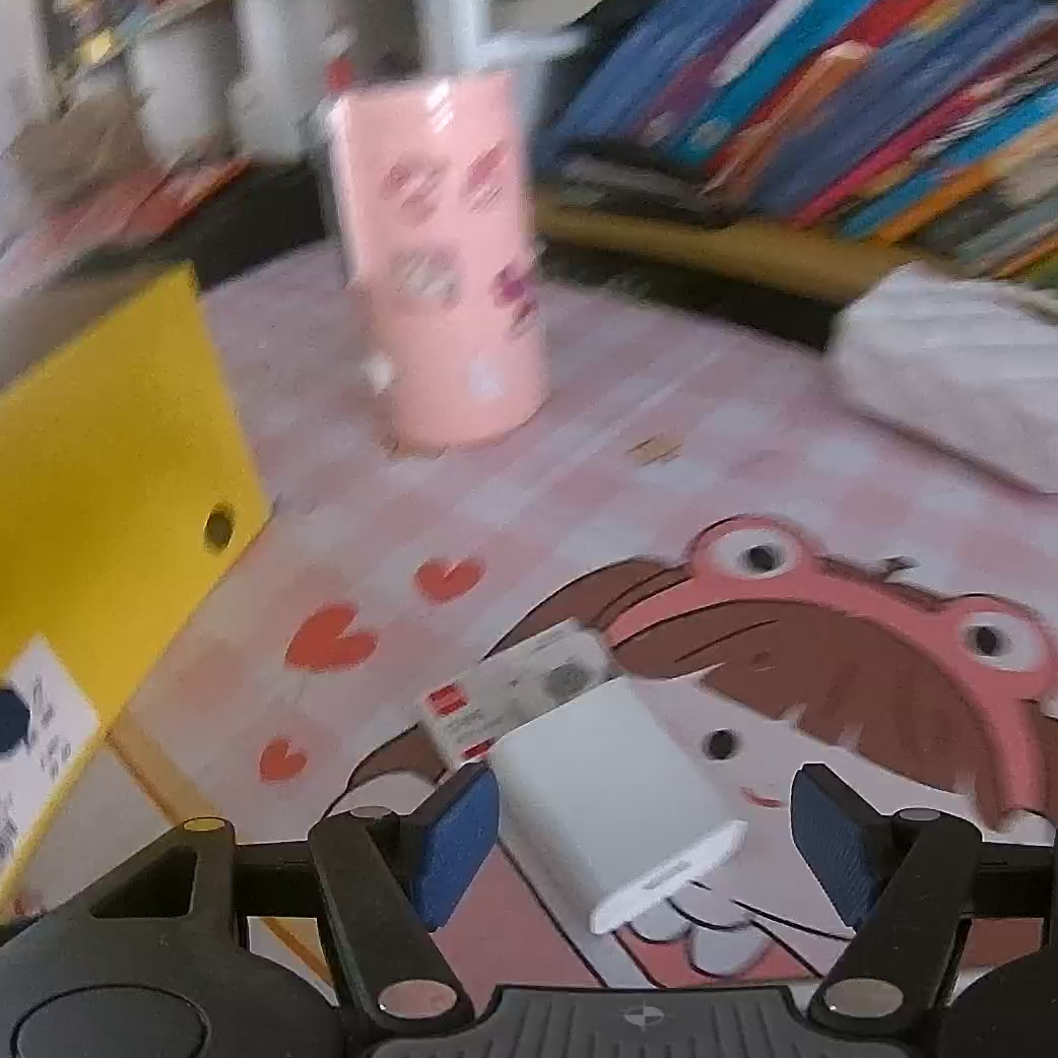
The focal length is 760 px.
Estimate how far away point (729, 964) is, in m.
0.17
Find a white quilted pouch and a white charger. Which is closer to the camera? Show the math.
White quilted pouch: at (1007, 375), depth ≈ 26.7 cm
White charger: at (623, 814), depth ≈ 16.6 cm
Depths: 16.6 < 26.7
Closer: white charger
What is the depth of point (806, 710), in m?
0.22
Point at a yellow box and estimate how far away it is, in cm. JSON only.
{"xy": [93, 493], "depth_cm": 20.1}
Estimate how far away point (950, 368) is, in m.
0.28
